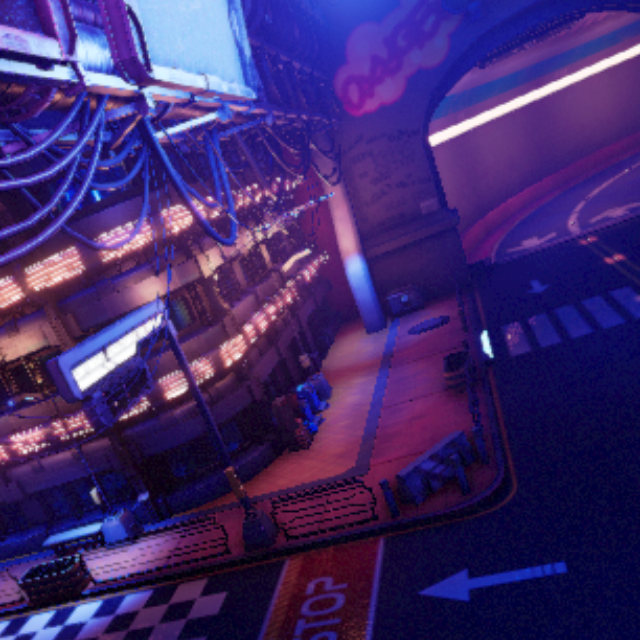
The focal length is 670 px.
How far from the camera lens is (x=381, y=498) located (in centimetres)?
1816

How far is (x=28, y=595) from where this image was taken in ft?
62.8

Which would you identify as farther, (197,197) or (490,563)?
(197,197)

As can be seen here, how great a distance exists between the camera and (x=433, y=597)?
13390mm

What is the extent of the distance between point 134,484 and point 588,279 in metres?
22.7

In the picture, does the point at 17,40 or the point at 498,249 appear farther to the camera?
the point at 498,249

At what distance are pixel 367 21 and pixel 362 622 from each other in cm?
3301

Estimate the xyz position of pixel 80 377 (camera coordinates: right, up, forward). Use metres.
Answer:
(-4.60, -1.12, 12.43)

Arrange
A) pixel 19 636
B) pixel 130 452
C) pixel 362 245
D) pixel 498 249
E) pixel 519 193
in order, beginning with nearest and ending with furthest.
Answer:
pixel 19 636, pixel 130 452, pixel 362 245, pixel 498 249, pixel 519 193

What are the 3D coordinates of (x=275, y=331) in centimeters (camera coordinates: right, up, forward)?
(-214, -71, 3080)

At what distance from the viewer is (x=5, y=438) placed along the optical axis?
2169cm

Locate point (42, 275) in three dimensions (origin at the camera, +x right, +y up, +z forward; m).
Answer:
(-8.44, 1.28, 20.15)

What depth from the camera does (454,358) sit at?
82.5 ft

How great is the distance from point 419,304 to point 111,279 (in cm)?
2150

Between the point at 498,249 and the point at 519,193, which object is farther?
the point at 519,193

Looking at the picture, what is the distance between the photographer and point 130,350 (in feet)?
48.0

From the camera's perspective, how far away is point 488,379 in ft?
82.0

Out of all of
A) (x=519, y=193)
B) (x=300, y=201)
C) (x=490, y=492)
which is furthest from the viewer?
(x=519, y=193)

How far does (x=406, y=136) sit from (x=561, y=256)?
10.6 meters

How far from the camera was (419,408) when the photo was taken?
24.0 meters

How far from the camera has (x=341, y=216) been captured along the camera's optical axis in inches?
1530

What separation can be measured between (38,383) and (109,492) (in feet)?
15.5

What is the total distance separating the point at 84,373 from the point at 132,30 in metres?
5.80
